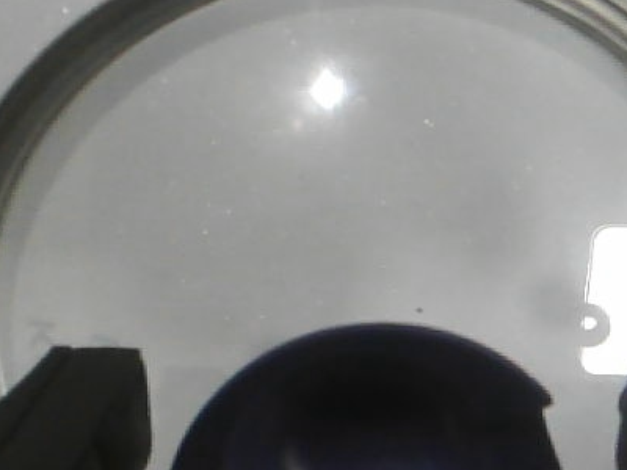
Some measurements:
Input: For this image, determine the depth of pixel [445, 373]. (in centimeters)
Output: Looks like 10.8 cm.
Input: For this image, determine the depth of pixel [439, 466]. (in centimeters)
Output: Looks like 11.4 cm.
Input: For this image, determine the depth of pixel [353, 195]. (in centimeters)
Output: Looks like 15.7 cm.
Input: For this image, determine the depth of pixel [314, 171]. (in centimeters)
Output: Looks like 15.6 cm.
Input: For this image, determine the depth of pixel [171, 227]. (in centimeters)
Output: Looks like 16.1 cm.
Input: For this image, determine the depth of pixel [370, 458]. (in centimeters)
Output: Looks like 11.5 cm.
